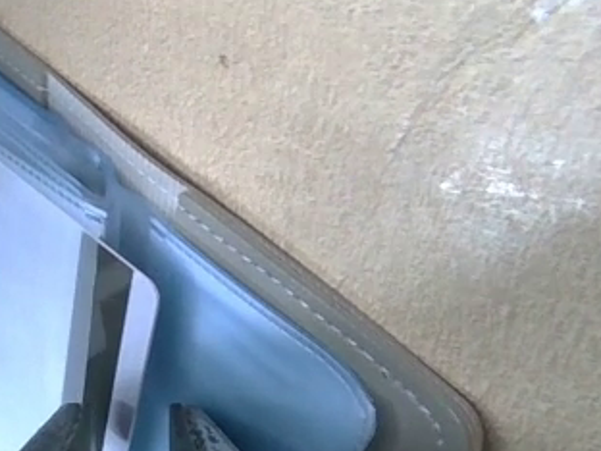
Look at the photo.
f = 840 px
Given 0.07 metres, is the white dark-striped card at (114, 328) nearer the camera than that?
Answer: no
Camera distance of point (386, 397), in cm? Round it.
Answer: Roughly 11 centimetres.
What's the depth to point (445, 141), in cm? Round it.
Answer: It's 10 centimetres away.
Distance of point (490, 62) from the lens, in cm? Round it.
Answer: About 9 centimetres from the camera.
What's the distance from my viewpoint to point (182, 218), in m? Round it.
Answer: Maybe 0.13 metres.
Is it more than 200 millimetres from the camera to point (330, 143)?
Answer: no
